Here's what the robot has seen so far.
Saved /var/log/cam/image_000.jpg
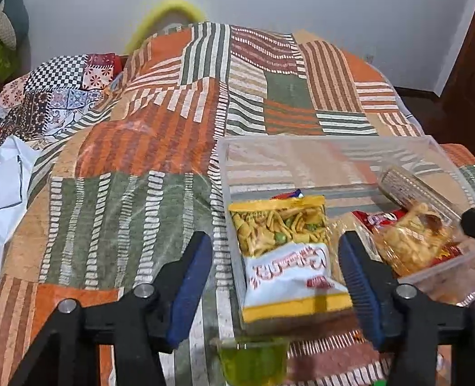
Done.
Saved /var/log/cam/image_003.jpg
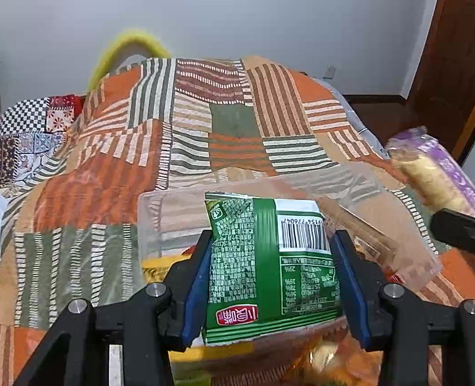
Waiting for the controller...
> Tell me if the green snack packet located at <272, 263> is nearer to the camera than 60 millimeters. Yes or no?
No
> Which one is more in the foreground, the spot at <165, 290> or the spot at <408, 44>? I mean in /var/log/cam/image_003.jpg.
Pretty sure it's the spot at <165, 290>.
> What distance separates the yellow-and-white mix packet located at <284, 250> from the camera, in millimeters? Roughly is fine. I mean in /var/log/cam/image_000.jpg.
Roughly 165 millimeters from the viewpoint.
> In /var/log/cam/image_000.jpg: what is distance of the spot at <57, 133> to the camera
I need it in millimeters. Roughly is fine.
Somewhere near 685 millimeters.
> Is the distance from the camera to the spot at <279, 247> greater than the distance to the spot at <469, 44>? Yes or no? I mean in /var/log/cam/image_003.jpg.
No
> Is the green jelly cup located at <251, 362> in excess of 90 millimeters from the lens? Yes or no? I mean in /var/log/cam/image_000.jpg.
Yes
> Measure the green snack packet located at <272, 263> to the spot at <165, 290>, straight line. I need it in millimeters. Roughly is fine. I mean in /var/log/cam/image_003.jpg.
That's roughly 39 millimeters.
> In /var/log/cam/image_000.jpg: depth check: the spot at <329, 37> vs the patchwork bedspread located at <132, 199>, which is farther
The spot at <329, 37>, it's more distant.
